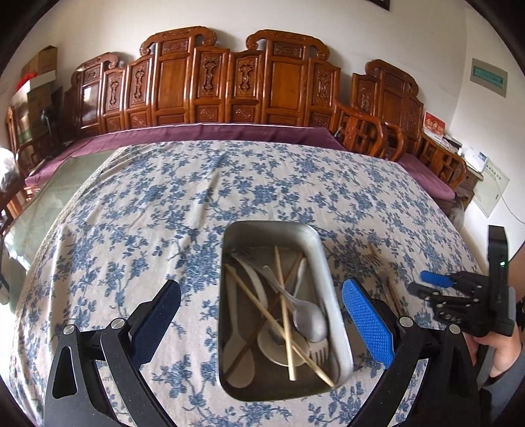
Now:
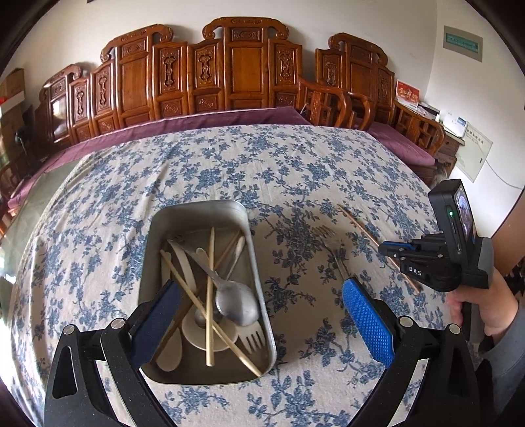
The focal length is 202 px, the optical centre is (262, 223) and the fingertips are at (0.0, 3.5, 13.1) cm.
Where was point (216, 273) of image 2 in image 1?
[286, 292]
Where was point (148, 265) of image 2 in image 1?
[221, 279]
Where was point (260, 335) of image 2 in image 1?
[326, 350]
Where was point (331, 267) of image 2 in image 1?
[378, 291]
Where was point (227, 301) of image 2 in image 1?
[303, 319]
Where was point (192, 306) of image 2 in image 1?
[265, 323]
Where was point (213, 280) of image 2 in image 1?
[286, 299]
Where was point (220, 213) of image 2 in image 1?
[288, 234]
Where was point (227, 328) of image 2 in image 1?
[302, 344]
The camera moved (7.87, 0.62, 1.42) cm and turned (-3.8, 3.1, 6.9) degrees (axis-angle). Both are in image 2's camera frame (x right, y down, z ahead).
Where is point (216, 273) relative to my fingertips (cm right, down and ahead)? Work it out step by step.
Same point in image 1: (286, 292)
Lens distortion: small
Without the rotation = (286, 292) rotated by (3.8, -3.1, -6.9) degrees = (282, 274)
Disparity in x = 282 - 216 = 66 px
Pixels from centre = 282 - 262 = 20 px
Depth = (focal length · move right - pixels from centre · move ahead) / disparity = (202 · 7.87 - 20 · 1.42) / 66 = (1589.74 - 28.4) / 66 = 1561.34 / 66 = 23.7 cm
Right of the camera ≈ -5.6 cm
Down from the camera ≈ 6.0 cm
Offset = (right, down, depth) - fingertips = (-5.6, 6.0, 23.7) - (0.0, 3.5, 13.1) = (-5.6, 2.5, 10.6) cm
Between the fingers? no
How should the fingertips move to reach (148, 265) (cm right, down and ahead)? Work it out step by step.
Same point in image 1: (221, 279)
Lens distortion: too large to triangulate
Estimated depth ≈ 19.6 cm
Right of the camera ≈ -12.6 cm
Down from the camera ≈ 4.7 cm
Offset = (right, down, depth) - fingertips = (-12.6, 4.7, 19.6) - (0.0, 3.5, 13.1) = (-12.6, 1.2, 6.5) cm
Between the fingers? no
